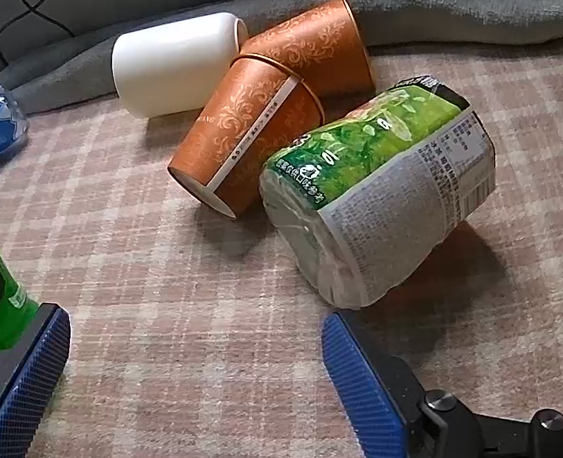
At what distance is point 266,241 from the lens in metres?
0.257

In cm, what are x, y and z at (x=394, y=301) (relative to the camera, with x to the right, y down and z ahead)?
(6.0, 3.8, 21.8)

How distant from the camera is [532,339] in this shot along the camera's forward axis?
189 millimetres

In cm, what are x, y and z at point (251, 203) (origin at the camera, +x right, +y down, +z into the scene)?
(-1.7, -1.5, 25.1)

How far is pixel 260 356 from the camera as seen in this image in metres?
0.216

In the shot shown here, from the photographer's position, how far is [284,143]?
243mm

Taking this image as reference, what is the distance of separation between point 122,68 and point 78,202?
111 mm

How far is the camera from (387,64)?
1.039ft

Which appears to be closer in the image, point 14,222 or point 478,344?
point 478,344

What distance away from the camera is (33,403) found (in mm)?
79

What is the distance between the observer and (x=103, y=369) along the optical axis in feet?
0.735

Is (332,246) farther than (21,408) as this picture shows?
Yes

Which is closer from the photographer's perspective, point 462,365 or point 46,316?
point 46,316

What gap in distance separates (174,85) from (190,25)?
0.047 meters

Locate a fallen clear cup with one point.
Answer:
[377, 201]

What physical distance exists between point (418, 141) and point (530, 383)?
0.132m

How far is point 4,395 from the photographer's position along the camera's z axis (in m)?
0.069

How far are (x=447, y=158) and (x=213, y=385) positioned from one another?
157mm
